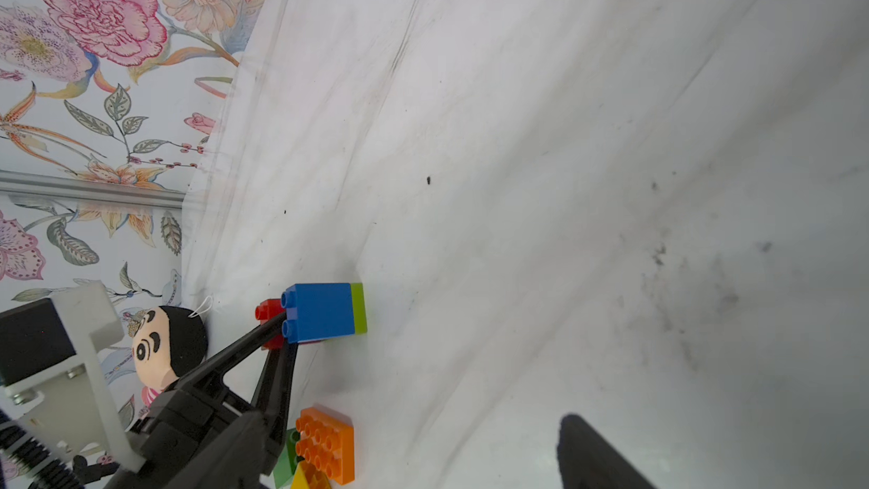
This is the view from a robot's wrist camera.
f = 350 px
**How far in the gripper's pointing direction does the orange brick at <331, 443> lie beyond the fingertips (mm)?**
89 millimetres

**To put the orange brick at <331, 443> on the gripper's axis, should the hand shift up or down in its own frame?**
down

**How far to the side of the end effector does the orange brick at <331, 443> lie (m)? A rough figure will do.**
0.05 metres to the left

